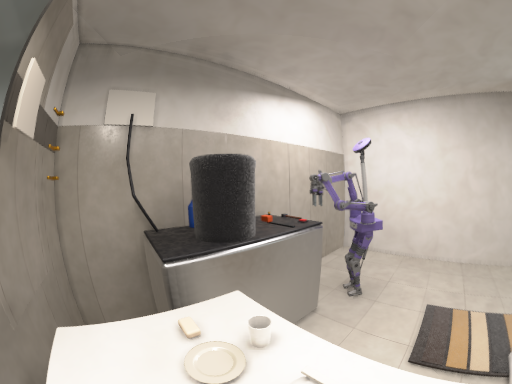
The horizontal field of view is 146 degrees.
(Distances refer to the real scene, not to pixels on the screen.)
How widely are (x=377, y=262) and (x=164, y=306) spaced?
10.093 ft

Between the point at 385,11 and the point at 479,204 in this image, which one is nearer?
the point at 385,11

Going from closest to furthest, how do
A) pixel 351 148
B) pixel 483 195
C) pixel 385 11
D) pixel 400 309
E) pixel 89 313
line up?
1. pixel 385 11
2. pixel 89 313
3. pixel 400 309
4. pixel 483 195
5. pixel 351 148

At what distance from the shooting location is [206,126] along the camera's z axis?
190.5 centimetres

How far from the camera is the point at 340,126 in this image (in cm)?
363.7

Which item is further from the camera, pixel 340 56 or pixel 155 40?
pixel 340 56

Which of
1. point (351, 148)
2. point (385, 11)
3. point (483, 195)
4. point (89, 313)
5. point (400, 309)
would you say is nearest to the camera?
point (385, 11)

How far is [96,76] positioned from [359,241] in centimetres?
309.5

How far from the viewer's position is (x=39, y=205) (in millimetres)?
738

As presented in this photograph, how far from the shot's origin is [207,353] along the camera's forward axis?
0.41 meters

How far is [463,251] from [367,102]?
3031 mm

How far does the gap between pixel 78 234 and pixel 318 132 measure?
342.6 centimetres

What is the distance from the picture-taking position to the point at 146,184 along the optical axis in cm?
155.8

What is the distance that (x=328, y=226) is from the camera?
3.33 meters

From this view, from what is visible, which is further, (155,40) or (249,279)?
(155,40)

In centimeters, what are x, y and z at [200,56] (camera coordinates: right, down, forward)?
(-59.3, -144.9, 175.8)

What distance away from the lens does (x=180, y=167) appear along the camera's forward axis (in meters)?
1.75

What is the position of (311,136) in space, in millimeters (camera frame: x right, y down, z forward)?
(869, -869, 2990)

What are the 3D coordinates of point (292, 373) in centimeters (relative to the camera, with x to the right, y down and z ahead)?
(8.8, 43.9, 34.1)

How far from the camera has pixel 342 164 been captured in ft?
11.96

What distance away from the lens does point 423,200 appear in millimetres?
2490

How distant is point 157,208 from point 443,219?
3.91 m

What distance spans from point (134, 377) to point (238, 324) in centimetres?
37.3
